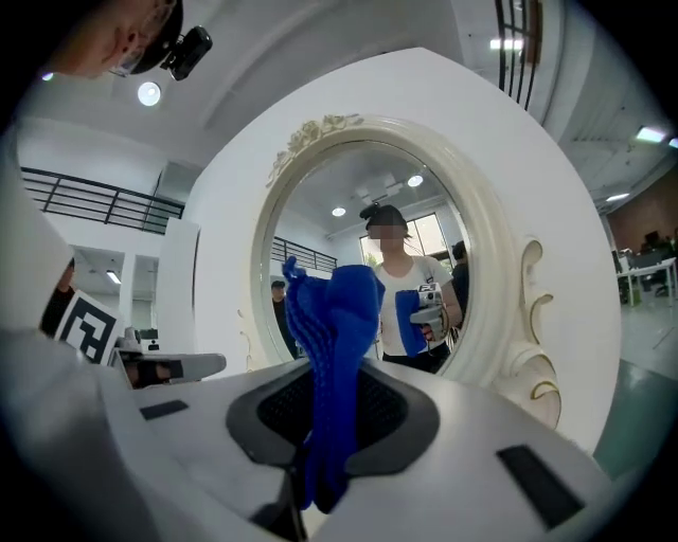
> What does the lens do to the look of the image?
Strong fisheye distortion with dark corners
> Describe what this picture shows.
A gripper holds a blue cloth in front of an ornate cream-framed oval mirror, which reflects a person in a white top and dark cap holding the device.
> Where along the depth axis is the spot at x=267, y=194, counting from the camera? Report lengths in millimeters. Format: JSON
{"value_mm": 387}
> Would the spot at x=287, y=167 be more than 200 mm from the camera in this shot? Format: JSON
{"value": true}
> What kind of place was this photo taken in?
It was taken in a large indoor room with white walls, ceiling lights and a black-railed upper level.
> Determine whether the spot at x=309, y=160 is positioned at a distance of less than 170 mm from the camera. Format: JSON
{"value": false}
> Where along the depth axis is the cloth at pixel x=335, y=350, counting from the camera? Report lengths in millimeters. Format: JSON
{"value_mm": 83}
